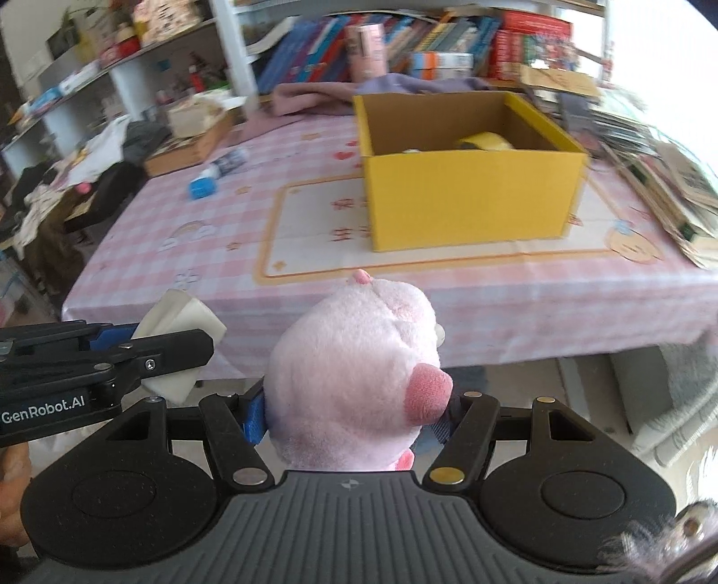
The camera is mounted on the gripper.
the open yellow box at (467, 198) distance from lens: 313 mm.
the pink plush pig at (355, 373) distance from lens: 98 mm.
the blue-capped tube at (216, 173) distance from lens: 542 mm.
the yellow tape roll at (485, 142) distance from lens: 357 mm.
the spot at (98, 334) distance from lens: 149 mm.
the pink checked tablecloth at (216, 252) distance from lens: 419 mm.
